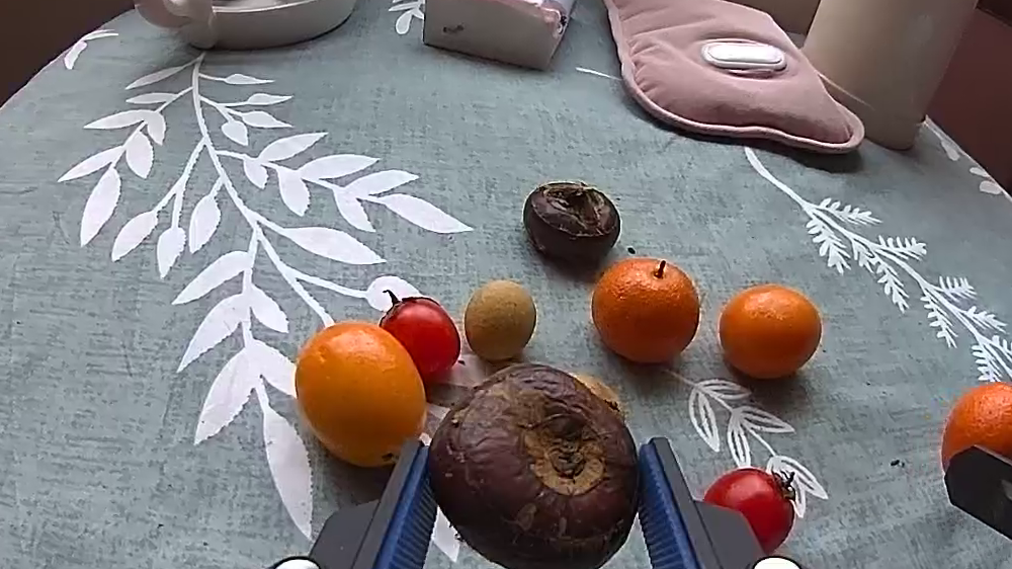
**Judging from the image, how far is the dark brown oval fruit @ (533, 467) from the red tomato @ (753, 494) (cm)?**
roughly 9.5cm

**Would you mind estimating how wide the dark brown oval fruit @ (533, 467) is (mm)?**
Probably around 39mm.

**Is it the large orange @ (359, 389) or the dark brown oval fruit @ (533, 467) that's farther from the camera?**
The large orange sits farther back.

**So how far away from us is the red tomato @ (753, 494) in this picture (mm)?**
Around 171mm.

